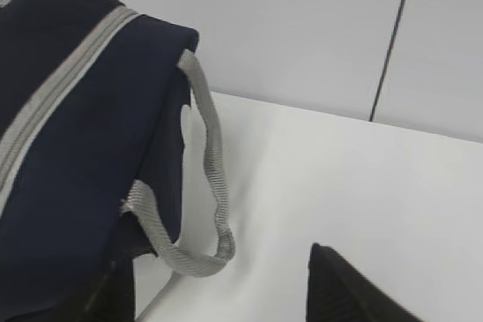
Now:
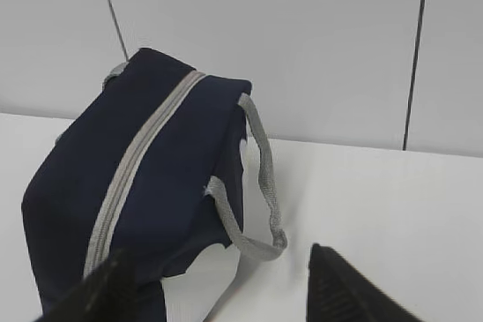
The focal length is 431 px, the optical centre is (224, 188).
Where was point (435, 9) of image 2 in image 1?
out of view
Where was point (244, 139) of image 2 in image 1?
[187, 105]
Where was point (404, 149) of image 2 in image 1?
[371, 118]
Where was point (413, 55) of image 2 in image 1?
[399, 7]
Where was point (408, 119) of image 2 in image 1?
[381, 84]
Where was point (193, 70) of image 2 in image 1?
[119, 5]
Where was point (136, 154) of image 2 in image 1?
[21, 140]
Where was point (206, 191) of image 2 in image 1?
[126, 207]
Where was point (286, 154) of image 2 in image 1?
[237, 116]
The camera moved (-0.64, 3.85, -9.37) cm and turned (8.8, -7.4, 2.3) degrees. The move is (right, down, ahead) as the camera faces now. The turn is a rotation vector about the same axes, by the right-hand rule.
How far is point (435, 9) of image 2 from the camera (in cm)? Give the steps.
In image 1: out of view, so can't triangulate
Depth: about 45.9 cm
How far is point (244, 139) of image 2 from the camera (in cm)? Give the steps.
In image 1: (187, 105)
Lens distortion: small
Without the rotation = (187, 105) rotated by (-8.8, 7.4, -2.3) degrees = (241, 173)
Parallax in y = 173 - 139 = 34 px
Pixels from centre = 173 - 188 = -15 px
Depth = (focal length * move down - pixels from centre * move ahead) / parallax = (431 * 3.85 - (-15) * (-9.37)) / 34 = (1659.35 - 140.55) / 34 = 1518.8 / 34 = 44.7 cm
